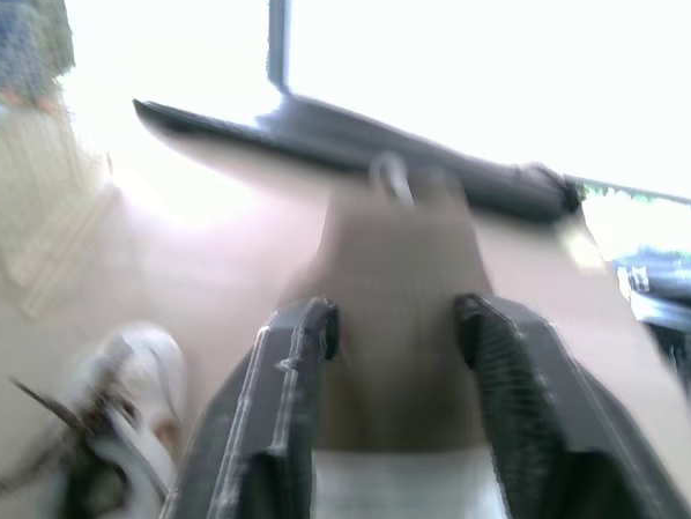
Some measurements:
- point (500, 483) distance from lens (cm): 8
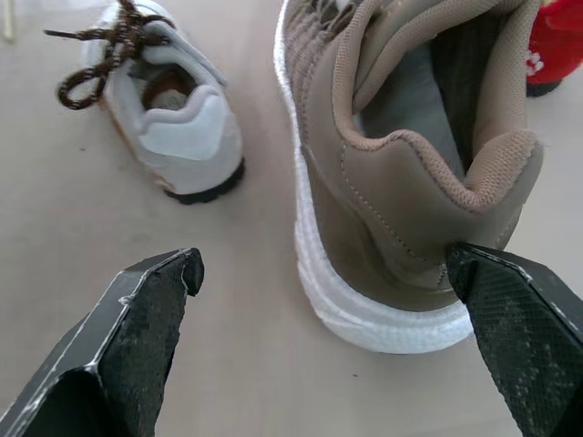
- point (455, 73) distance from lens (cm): 11
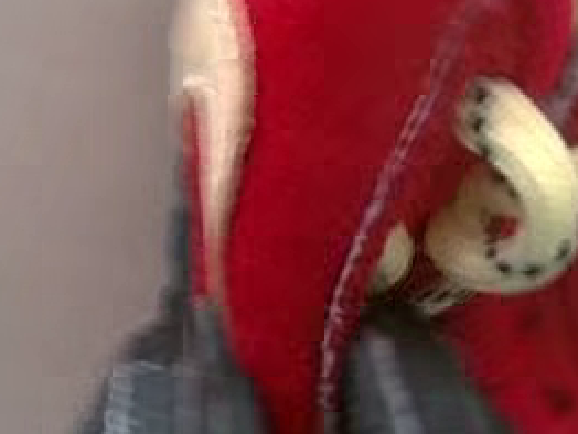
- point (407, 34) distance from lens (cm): 7
